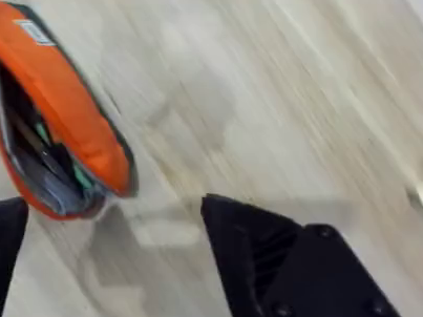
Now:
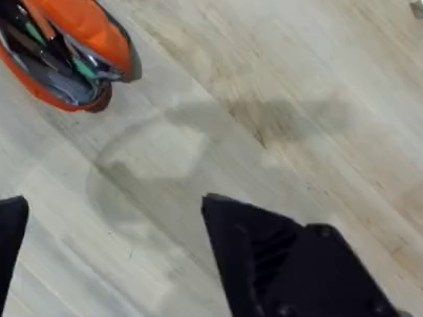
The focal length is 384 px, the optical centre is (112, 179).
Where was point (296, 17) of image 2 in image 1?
[297, 176]
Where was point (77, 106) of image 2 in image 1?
[63, 216]
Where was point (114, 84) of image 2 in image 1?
[108, 197]
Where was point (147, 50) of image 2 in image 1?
[148, 173]
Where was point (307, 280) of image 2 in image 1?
on the gripper
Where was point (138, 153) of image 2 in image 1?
[117, 271]
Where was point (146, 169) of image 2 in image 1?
[122, 289]
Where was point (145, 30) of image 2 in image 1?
[149, 154]
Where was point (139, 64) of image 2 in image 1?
[137, 183]
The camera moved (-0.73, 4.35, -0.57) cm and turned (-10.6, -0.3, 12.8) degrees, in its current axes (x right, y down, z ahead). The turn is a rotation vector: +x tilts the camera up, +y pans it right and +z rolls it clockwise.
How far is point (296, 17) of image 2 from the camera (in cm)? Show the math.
Same point in image 1: (297, 176)
Lens distortion: small
Without the rotation = (297, 176) rotated by (10.6, 0.3, -12.8) degrees = (291, 62)
Disparity in y = 62 - 17 = 45 px
Pixels from centre = 62 - 179 = -117 px
Depth = (focal length * move down - pixels from centre * move ahead) / disparity = (384 * 4.35 - (-117) * (-0.57)) / 45 = (1670.4 - 66.69) / 45 = 1603.71 / 45 = 35.6 cm
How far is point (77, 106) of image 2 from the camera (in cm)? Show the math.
Same point in image 1: (63, 216)
Lens distortion: small
Without the rotation = (63, 216) rotated by (10.6, 0.3, -12.8) degrees = (67, 155)
Disparity in y = 155 - 106 = 49 px
Pixels from centre = 155 - 179 = -24 px
Depth = (focal length * move down - pixels from centre * move ahead) / disparity = (384 * 4.35 - (-24) * (-0.57)) / 49 = (1670.4 - 13.68) / 49 = 1656.72 / 49 = 33.8 cm
